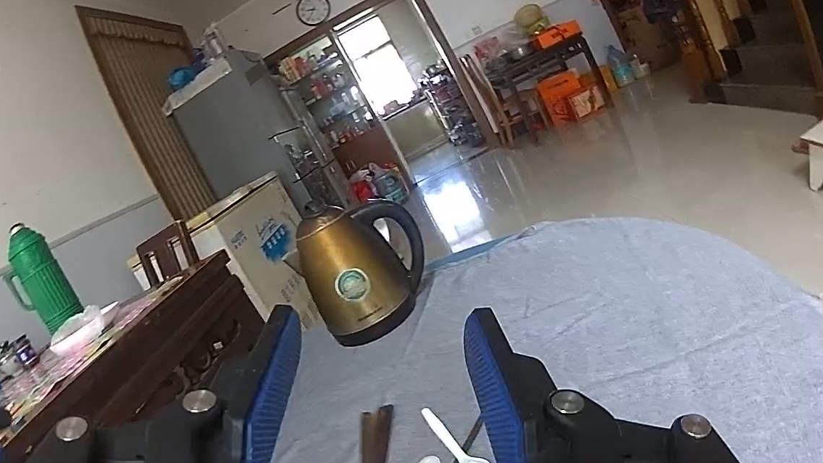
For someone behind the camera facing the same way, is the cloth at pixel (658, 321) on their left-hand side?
no
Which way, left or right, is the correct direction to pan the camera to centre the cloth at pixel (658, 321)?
right
